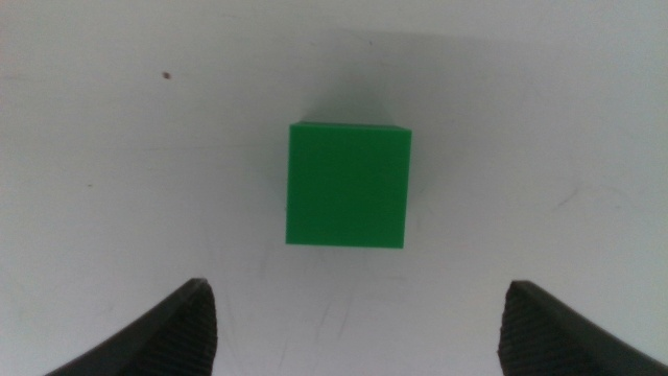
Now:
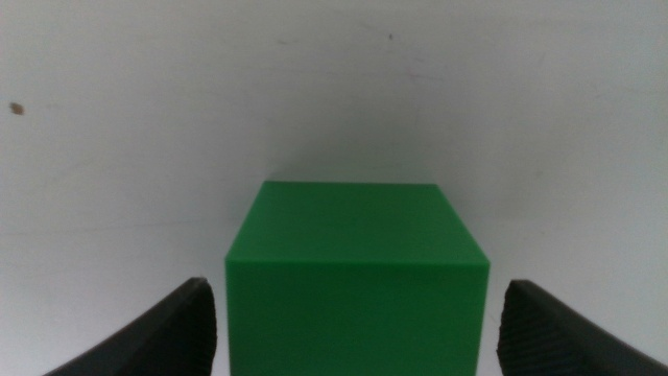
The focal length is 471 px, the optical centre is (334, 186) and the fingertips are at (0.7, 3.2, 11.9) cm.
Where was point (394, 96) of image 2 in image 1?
[372, 75]
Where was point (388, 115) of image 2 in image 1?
[369, 85]
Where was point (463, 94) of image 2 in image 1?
[411, 75]
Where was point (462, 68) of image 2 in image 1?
[410, 61]
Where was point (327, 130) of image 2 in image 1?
[335, 93]
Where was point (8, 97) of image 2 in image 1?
[162, 69]
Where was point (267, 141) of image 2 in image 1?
[302, 98]
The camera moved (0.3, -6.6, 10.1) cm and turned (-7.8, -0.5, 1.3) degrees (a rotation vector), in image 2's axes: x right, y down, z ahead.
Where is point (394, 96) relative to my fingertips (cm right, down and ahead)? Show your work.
In image 1: (372, 75)
Lens distortion: small
Without the rotation = (372, 75) rotated by (7.8, 0.5, -1.3) degrees = (374, 4)
Parallax in y = 4 - 96 = -92 px
Pixels from centre = 4 - 186 = -182 px
Depth = (focal length * move down - pixels from centre * move ahead) / parallax = (471 * (-6.6) - (-182) * 10.1) / (-92) = (-3108.6 - (-1838.2)) / (-92) = -1270.4 / (-92) = 13.8 cm
Right of the camera = (x - centre x) * depth / focal length = (394 - 334) * 13.8 / 471 = 1.8 cm
Down from the camera = (y - centre y) * depth / focal length = (96 - 186) * 13.8 / 471 = -2.6 cm
From the fingertips = (right, down, depth) - fingertips = (1.8, -2.6, 13.8) - (0.7, 3.2, 11.9) = (1.1, -5.8, 1.9) cm
Between the fingers? no
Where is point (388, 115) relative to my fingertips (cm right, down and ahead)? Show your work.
In image 1: (369, 85)
Lens distortion: small
Without the rotation = (369, 85) rotated by (7.8, 0.5, -1.3) degrees = (371, 15)
Parallax in y = 15 - 115 = -100 px
Pixels from centre = 15 - 186 = -171 px
Depth = (focal length * move down - pixels from centre * move ahead) / parallax = (471 * (-6.6) - (-171) * 10.1) / (-100) = (-3108.6 - (-1727.1)) / (-100) = -1381.5 / (-100) = 13.8 cm
Right of the camera = (x - centre x) * depth / focal length = (388 - 334) * 13.8 / 471 = 1.6 cm
Down from the camera = (y - centre y) * depth / focal length = (115 - 186) * 13.8 / 471 = -2.1 cm
From the fingertips = (right, down, depth) - fingertips = (1.6, -2.1, 13.8) - (0.7, 3.2, 11.9) = (0.9, -5.3, 1.9) cm
Between the fingers? no
